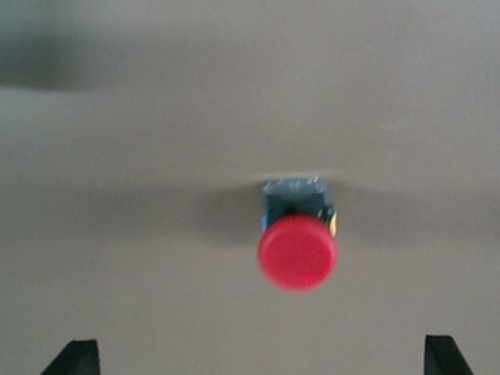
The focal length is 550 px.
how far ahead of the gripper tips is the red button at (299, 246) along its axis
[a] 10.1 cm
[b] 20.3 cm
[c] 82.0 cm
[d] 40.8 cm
[a] 10.1 cm
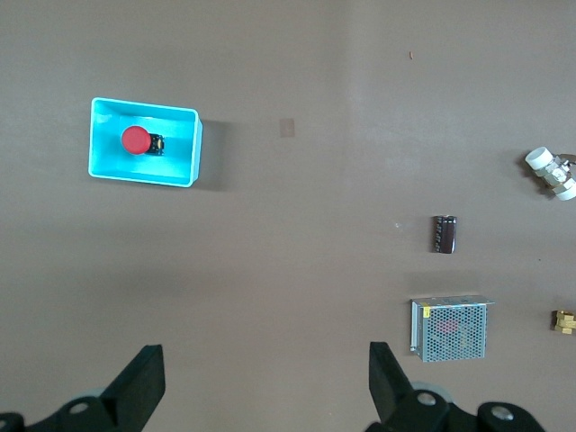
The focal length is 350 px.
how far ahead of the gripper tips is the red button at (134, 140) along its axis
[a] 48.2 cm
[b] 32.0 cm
[b] 32.0 cm
